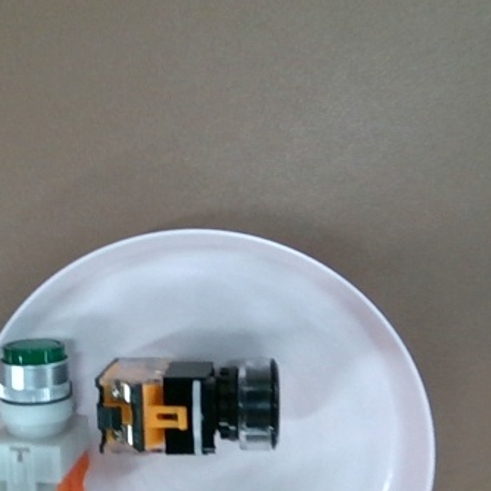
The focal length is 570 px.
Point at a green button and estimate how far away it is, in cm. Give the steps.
Location: (41, 350)
Edge pixels: (3, 352), (65, 352)
Size in the image = 65 − 3 = 62 px
True size ≈ 2.2 cm
Distance = focal length × true size ÷ size in the image = 570 × 2.2 ÷ 62 = 20.2 cm
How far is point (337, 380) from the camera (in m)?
0.232
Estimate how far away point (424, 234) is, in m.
0.225
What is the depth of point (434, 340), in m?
0.233
